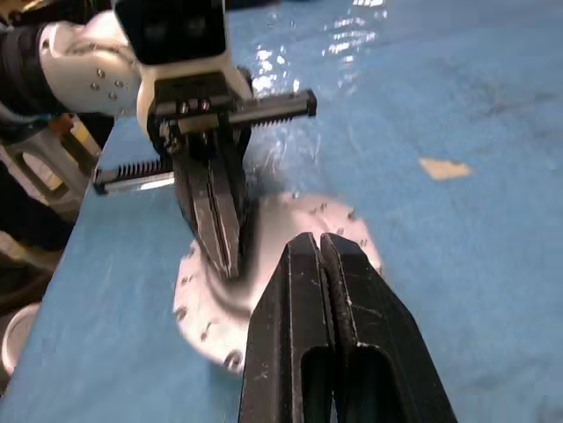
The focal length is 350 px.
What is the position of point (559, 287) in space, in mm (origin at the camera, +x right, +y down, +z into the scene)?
(131, 35, 158)

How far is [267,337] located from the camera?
0.06m

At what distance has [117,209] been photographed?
0.27 m

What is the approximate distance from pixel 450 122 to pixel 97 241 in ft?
0.92

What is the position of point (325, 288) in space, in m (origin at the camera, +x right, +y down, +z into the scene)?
(0.010, 0.016, 0.071)

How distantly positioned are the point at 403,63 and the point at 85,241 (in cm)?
33.6

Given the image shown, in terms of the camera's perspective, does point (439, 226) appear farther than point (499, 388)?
Yes

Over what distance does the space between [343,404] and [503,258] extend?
0.15 meters

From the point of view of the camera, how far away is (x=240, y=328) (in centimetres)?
12.9

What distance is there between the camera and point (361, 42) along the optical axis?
411 millimetres

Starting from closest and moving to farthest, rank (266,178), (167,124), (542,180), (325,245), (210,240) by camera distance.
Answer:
(325,245) < (210,240) < (167,124) < (542,180) < (266,178)

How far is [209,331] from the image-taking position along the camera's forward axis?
133mm

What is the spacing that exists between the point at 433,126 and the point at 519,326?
0.537 feet

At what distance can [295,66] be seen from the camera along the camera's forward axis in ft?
1.31

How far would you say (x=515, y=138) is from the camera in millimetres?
236

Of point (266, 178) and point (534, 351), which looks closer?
point (534, 351)

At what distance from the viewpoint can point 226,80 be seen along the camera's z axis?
0.558 ft

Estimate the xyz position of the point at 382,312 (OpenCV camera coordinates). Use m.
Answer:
(0.020, 0.019, 0.065)

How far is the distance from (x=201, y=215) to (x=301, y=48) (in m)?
0.37

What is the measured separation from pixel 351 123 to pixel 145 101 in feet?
0.57

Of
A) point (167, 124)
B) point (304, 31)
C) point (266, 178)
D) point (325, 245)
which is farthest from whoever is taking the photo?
point (304, 31)

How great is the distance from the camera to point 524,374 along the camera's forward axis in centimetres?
13.7
